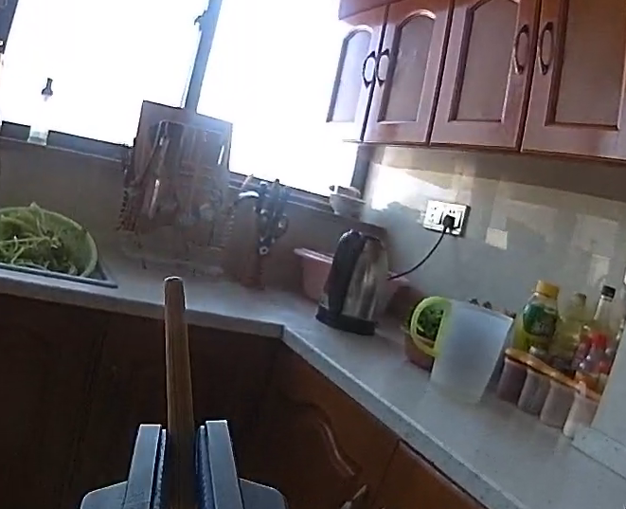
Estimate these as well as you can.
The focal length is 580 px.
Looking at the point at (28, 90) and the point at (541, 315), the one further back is the point at (28, 90).
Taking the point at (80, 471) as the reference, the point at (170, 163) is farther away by 37 cm.
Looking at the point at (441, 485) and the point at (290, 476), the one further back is the point at (290, 476).
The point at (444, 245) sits 167 cm from the camera.
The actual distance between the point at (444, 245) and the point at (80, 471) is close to 114 cm.
